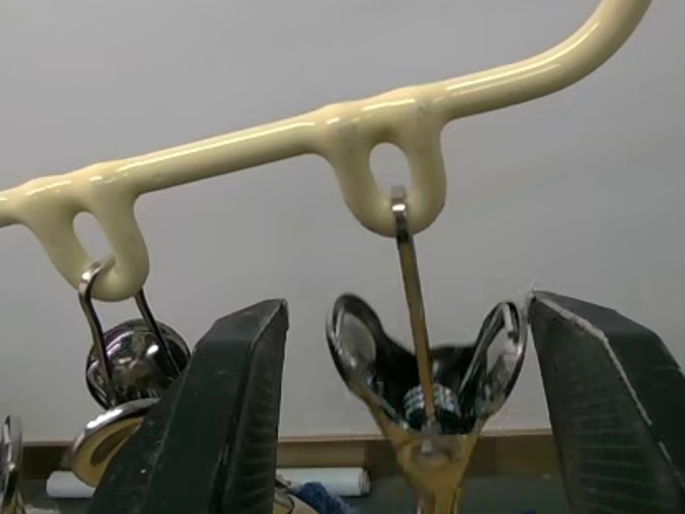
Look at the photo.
distance from camera to the spot at pixel (184, 452) ... 2.6 inches
distance between the spot at pixel (184, 452) and the spot at pixel (257, 389) ... 0.6 inches
distance from camera to the spot at pixel (637, 437) ... 2.7 inches
depth of the spot at pixel (191, 371) ... 3.0 inches
camera range to the spot at pixel (629, 453) ... 2.7 inches
depth reading for the spot at pixel (113, 466) ... 2.7 inches
the spot at pixel (257, 389) z-depth ... 3.1 inches
